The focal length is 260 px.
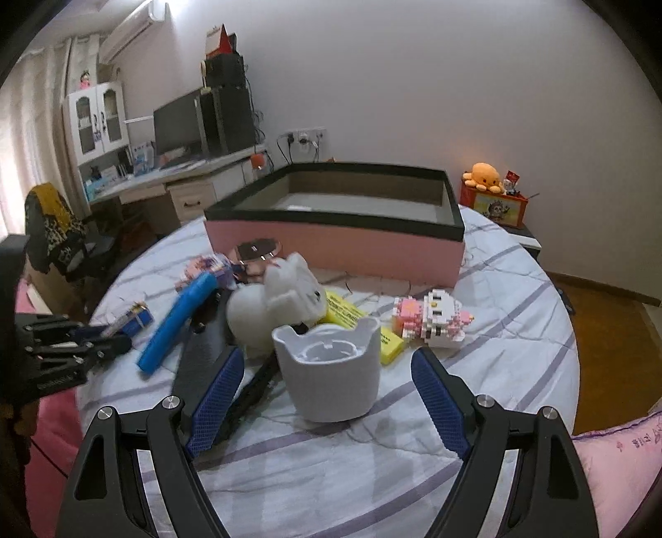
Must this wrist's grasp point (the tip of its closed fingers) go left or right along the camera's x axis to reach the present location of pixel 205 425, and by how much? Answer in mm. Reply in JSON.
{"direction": "left", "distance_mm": 41}

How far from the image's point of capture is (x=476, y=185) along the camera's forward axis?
3.126ft

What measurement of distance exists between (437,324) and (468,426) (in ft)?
0.31

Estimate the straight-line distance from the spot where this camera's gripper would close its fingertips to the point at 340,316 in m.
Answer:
0.05

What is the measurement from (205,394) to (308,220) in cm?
18.3

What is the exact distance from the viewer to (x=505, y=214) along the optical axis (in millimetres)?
962

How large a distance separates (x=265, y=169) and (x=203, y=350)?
1.20 meters

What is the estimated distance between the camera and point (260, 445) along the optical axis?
116 millimetres

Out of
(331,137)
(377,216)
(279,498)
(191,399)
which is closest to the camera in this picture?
(191,399)

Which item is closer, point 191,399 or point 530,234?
point 191,399

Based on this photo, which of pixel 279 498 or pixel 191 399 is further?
pixel 279 498

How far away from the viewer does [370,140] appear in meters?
1.16

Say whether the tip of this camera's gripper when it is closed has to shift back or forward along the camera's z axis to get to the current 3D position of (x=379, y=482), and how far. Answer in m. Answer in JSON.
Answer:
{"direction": "back", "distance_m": 0.035}

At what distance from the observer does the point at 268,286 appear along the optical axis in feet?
0.52

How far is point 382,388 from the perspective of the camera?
14.1 cm

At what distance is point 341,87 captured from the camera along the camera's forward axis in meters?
1.02

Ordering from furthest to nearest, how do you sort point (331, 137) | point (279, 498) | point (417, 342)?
point (331, 137) → point (417, 342) → point (279, 498)

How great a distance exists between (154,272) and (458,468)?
0.35m

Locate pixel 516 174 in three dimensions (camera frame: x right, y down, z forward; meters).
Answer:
(1.002, -0.573, 0.974)

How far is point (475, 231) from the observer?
0.29m

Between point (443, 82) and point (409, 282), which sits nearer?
point (409, 282)

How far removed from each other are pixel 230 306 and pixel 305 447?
0.340 feet

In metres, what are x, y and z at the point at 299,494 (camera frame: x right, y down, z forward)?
(-0.013, 0.102, 0.092)

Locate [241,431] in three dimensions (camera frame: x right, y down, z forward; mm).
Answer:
(-48, 84, 122)

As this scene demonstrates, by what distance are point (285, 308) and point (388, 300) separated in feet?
0.31

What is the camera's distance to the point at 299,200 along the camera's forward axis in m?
0.42

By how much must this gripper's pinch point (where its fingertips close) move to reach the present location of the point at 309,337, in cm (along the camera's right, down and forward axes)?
(-1.0, -0.9, 0.1)
